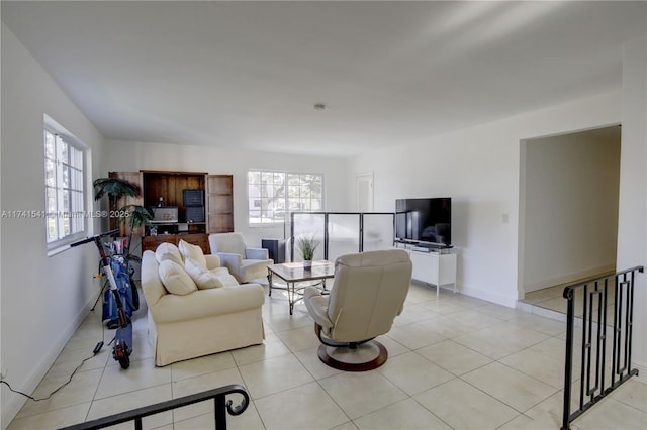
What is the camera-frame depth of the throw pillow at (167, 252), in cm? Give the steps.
Edges: (154, 256), (181, 256)
Real size across the line of sight: about 30.4 cm
Apparent size = 181 - 154 = 27 px
Focal length: about 320 px
Distance = focal length * real size / apparent size = 320 * 30.4 / 27 = 360.3 cm
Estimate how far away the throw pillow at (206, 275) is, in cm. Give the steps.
Edges: (185, 259), (220, 287)
Real size across the line of sight: about 42.9 cm
Apparent size = sqrt((220 - 185)^2 + (287 - 259)^2) = 45 px
Distance = focal length * real size / apparent size = 320 * 42.9 / 45 = 305.1 cm
